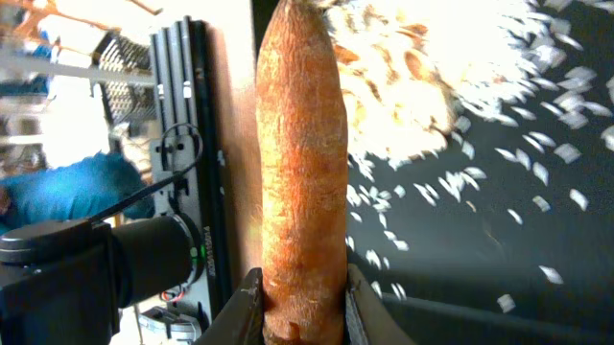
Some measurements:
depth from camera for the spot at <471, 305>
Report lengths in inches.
6.7 inches

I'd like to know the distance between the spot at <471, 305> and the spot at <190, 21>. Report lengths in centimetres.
29.3 centimetres

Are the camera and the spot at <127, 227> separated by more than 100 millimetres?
yes

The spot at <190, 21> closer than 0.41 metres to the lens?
yes

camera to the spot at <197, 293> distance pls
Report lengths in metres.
0.279 metres

